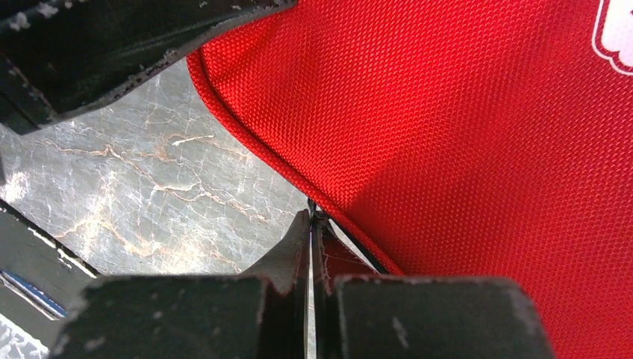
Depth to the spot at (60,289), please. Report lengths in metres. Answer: 0.297 m.
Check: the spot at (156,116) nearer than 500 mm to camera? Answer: Yes.
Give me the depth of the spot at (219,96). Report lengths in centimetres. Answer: 11.7 cm.
